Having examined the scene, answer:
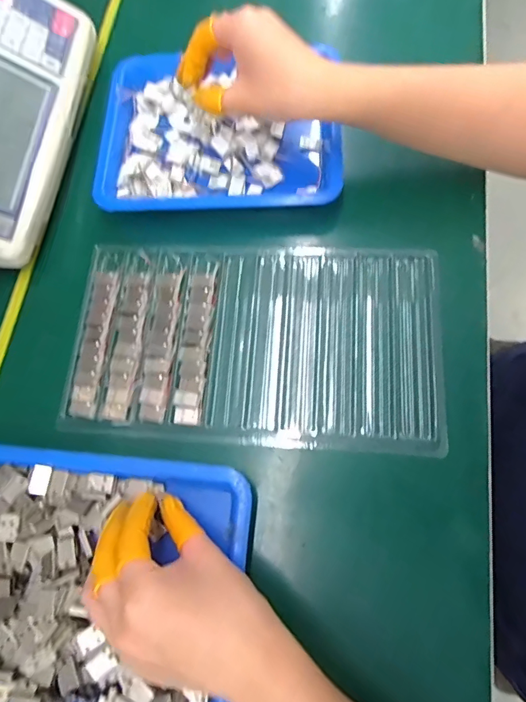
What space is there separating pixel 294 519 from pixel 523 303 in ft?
3.407

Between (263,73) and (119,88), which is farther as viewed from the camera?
(119,88)

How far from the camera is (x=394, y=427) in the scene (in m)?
0.320

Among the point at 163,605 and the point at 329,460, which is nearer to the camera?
the point at 163,605

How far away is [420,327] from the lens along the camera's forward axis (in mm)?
344

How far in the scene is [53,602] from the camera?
0.949ft

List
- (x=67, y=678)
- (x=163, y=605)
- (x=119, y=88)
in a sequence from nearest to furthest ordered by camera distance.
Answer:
1. (x=163, y=605)
2. (x=67, y=678)
3. (x=119, y=88)

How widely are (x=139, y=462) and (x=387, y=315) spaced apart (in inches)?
8.69

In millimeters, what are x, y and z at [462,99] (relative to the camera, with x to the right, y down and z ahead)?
(143, -180, 314)

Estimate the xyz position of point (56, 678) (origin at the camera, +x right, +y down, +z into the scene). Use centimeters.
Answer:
(-13.1, 20.8, 27.7)

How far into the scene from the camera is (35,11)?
41.4 centimetres

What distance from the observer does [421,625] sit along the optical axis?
11.55 inches

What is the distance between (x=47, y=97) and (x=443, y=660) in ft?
1.800

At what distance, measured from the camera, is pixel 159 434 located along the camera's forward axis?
1.109ft

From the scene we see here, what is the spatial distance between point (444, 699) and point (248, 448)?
19.8cm

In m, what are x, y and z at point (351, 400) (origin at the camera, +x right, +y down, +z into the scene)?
(0.067, 0.037, 0.332)

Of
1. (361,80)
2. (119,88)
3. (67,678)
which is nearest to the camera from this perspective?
(67,678)

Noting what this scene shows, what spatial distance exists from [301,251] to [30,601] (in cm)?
32.2

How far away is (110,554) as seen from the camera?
25.2 centimetres

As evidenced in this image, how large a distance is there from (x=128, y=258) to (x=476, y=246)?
0.960ft

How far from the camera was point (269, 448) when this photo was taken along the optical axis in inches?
12.97

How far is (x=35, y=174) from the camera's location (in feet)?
1.277
